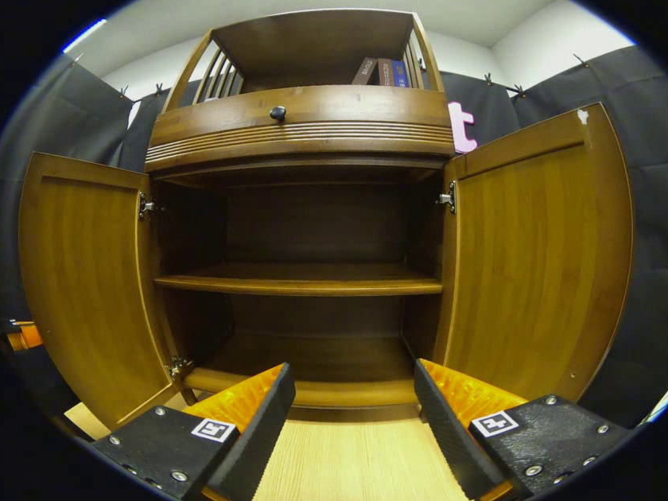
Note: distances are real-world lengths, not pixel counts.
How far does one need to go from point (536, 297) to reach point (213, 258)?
2.451 ft

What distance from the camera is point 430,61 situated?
376 millimetres

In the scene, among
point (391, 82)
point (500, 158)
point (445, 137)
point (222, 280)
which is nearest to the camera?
point (500, 158)

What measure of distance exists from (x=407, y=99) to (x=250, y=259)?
0.66 metres

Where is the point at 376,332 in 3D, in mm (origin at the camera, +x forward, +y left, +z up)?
(812, -141, -313)

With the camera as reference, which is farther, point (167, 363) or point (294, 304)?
point (294, 304)

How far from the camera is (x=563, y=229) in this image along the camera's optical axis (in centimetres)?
15.6

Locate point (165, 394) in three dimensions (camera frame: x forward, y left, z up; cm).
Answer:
(38.0, 37.6, -35.6)

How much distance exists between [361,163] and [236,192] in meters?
0.53

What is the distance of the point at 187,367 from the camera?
486mm

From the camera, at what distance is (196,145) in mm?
370

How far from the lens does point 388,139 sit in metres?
0.36

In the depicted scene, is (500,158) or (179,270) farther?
(179,270)

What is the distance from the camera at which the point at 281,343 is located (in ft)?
2.49

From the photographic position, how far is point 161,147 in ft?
1.22

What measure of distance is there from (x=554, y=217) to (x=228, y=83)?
3.344 ft

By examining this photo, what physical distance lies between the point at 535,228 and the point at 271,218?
0.70 metres

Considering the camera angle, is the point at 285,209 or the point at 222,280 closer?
the point at 222,280

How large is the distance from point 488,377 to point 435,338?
196 millimetres

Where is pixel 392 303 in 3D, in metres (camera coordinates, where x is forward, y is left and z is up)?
(0.807, -0.191, -0.199)

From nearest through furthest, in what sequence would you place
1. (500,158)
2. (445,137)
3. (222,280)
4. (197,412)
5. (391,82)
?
(197,412) → (500,158) → (445,137) → (222,280) → (391,82)

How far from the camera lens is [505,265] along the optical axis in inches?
9.86

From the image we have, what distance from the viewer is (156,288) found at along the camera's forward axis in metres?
0.42
